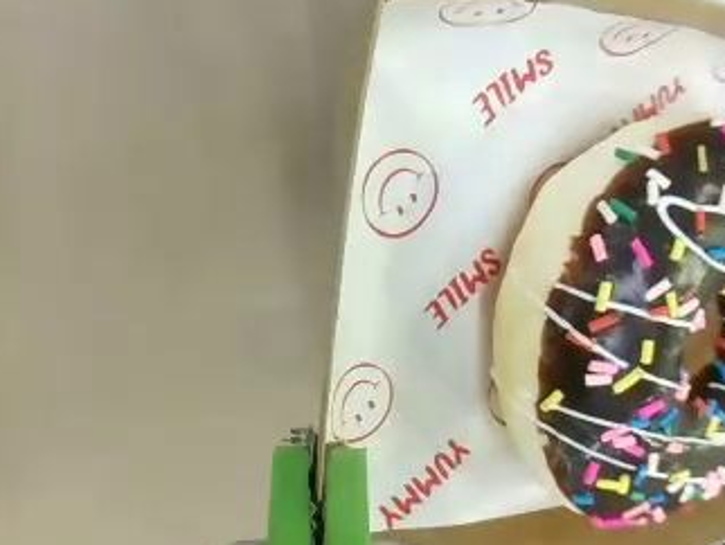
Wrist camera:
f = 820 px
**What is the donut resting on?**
The donut is resting on white paper printed with red words and faces.

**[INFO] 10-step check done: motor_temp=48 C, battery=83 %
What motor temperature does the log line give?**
48 C

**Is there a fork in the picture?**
No, there isn't.

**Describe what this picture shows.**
A donut with dark icing, white drizzle and colorful sprinkles sits on printed white paper, with green gripper fingers at the edge of the paper's holder.

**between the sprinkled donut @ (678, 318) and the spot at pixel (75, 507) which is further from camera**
Of the two, the sprinkled donut @ (678, 318) and the spot at pixel (75, 507), the farther is the spot at pixel (75, 507).

